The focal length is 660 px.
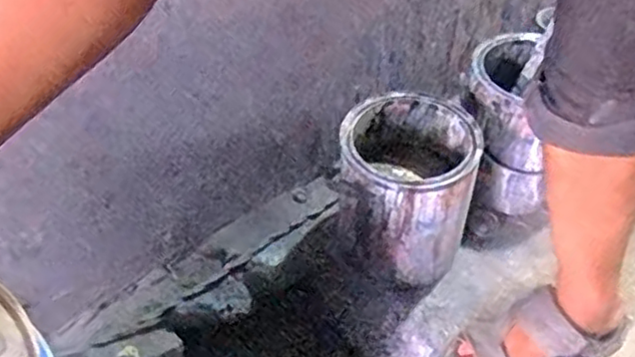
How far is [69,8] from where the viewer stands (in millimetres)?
322

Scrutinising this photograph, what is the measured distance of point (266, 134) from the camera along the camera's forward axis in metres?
0.883

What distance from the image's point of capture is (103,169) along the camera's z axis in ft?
2.351

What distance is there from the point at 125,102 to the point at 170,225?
23.9cm

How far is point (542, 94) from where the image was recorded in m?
0.599

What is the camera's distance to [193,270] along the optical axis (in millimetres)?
922

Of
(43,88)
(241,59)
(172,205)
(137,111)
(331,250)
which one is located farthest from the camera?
(331,250)

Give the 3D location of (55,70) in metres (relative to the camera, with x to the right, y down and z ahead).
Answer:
(-0.136, -0.056, 0.343)

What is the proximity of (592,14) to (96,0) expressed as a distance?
366 mm

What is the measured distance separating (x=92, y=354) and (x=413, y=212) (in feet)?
1.449

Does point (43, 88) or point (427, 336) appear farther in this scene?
point (427, 336)

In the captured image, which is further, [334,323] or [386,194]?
[334,323]

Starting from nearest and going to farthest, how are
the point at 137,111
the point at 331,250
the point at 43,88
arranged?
the point at 43,88 → the point at 137,111 → the point at 331,250

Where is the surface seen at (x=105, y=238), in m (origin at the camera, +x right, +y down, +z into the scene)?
(-0.254, 0.072, 0.796)

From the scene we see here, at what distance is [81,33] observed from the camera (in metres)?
0.335

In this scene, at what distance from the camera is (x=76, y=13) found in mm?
325

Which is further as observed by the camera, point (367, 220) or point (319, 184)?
point (319, 184)

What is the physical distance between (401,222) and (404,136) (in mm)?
150

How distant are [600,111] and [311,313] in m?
0.559

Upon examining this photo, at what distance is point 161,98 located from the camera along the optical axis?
27.71 inches

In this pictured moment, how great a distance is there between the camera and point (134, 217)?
80.9 centimetres

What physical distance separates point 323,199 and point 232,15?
38.3cm

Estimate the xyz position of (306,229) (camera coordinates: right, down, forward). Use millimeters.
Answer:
(-17, 74, 954)
